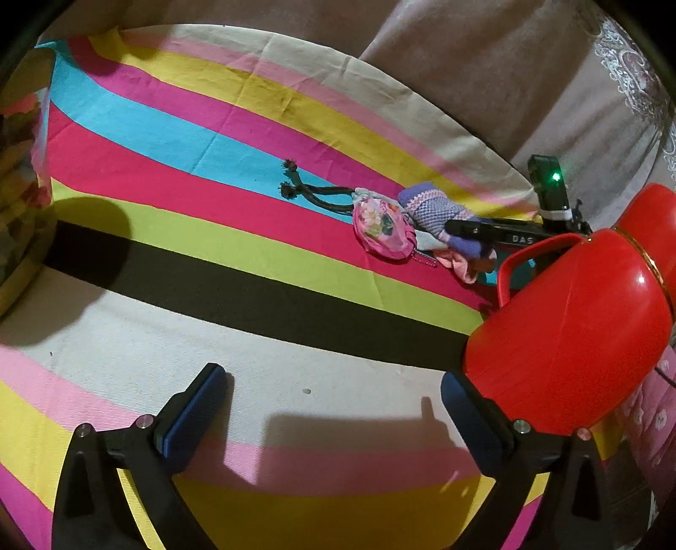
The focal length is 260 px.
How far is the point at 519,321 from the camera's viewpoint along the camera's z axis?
0.469 feet

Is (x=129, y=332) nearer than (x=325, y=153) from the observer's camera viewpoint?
Yes

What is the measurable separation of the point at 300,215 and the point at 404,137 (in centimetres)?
18.1

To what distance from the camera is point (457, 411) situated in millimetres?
93

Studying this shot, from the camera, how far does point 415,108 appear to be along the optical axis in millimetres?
259

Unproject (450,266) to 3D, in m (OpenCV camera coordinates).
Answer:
(0.140, -0.029, 0.291)

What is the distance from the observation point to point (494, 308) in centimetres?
28.9

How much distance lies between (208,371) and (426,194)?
0.295 metres

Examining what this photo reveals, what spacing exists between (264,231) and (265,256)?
0.102ft

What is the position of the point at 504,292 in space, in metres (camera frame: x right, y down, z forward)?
(0.156, 0.001, 0.203)

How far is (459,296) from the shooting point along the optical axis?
0.263 m

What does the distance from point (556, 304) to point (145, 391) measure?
0.226 meters

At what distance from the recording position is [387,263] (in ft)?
0.794

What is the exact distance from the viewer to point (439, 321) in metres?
0.215

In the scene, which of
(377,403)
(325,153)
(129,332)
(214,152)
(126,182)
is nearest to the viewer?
(129,332)

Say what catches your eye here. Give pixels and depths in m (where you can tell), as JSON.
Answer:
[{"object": "striped cloth", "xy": [254, 262], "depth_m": 0.171}, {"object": "red flask", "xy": [583, 322]}]

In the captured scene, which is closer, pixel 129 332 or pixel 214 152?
pixel 129 332

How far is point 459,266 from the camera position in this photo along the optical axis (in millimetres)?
277
